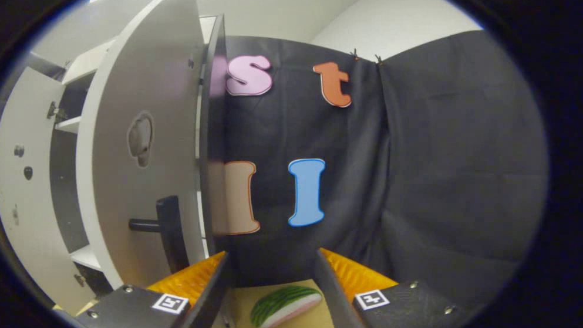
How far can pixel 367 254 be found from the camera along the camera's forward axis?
84.0cm

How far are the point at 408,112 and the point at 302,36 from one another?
1.960 meters

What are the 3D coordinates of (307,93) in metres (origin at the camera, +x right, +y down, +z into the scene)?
(0.077, -0.342, 0.755)

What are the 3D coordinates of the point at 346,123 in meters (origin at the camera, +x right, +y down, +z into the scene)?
(0.254, -0.209, 0.814)

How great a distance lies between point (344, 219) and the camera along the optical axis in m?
0.785

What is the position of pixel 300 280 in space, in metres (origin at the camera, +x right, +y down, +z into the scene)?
(0.061, 0.626, 0.740)

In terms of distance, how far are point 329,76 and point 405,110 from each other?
420 mm

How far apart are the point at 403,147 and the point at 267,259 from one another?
84.6 cm

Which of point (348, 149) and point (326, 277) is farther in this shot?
point (348, 149)

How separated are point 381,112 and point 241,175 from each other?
75.1 centimetres

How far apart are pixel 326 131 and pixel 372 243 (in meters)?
0.683

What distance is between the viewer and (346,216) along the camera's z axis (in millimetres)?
787

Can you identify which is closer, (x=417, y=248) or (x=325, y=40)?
(x=417, y=248)

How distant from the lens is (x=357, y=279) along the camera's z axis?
0.093m

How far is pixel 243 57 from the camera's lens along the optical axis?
0.673 meters

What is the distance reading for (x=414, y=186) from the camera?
71.5 centimetres

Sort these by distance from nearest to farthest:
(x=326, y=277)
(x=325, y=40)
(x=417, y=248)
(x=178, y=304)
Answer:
(x=178, y=304) < (x=326, y=277) < (x=417, y=248) < (x=325, y=40)

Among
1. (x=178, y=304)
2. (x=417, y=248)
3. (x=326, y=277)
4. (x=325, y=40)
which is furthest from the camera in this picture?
(x=325, y=40)

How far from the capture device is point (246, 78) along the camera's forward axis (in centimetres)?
67.0

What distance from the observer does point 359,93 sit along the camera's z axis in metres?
0.837

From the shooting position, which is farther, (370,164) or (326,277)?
(370,164)

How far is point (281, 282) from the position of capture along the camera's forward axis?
71.6 cm

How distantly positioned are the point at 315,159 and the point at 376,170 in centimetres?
32.9
